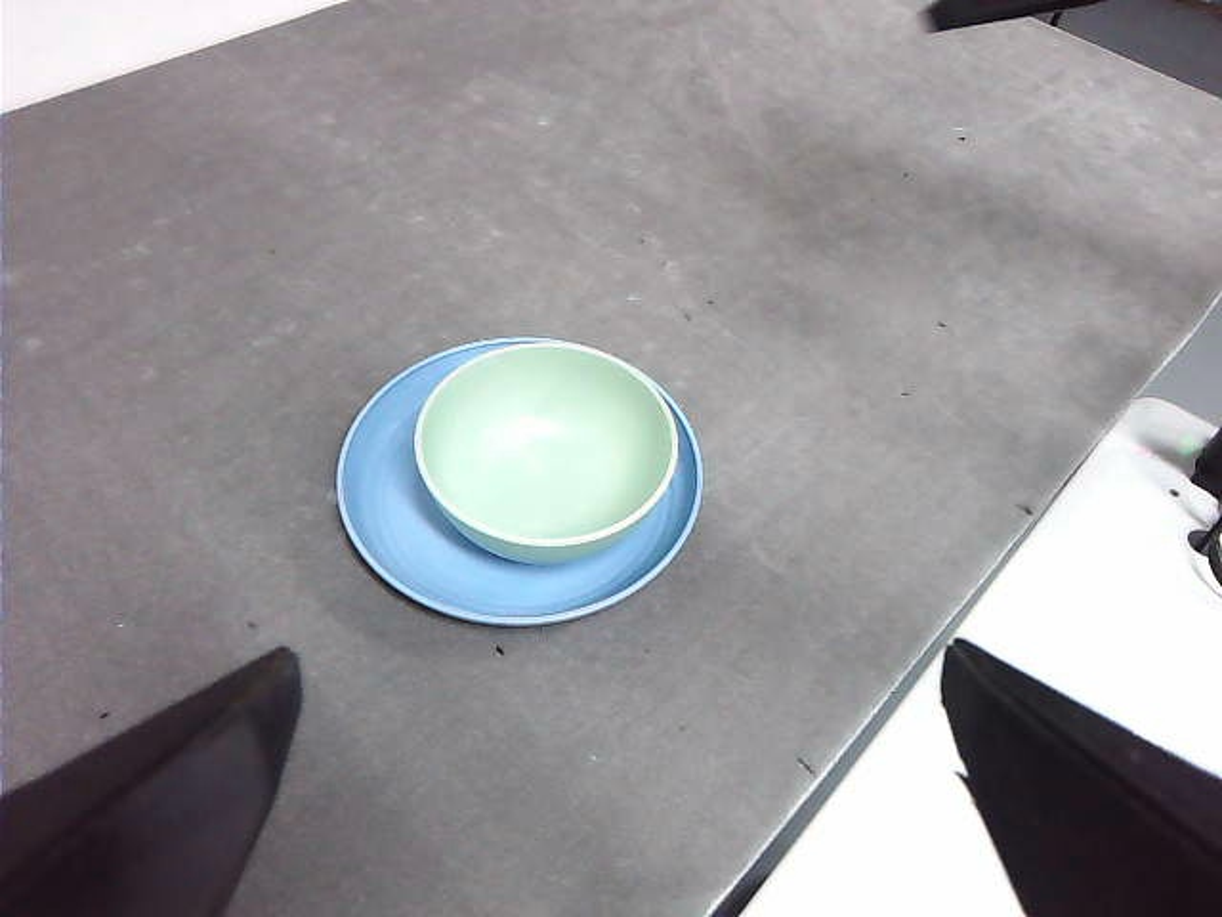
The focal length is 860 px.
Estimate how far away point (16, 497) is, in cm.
47.6
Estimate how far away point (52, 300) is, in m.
0.574
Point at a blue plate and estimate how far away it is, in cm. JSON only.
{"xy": [401, 533], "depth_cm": 47.0}
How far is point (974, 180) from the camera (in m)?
0.742
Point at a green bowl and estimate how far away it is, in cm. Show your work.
Location: (545, 440)
Edges: (445, 515), (649, 379)
Size in the image = √((649 - 445)² + (515 - 379)²) = 245 px
Actual size ≈ 14.0 cm
Distance from the camera = focal length · actual size / size in the image = 860 · 14.0 / 245 = 49.1 cm
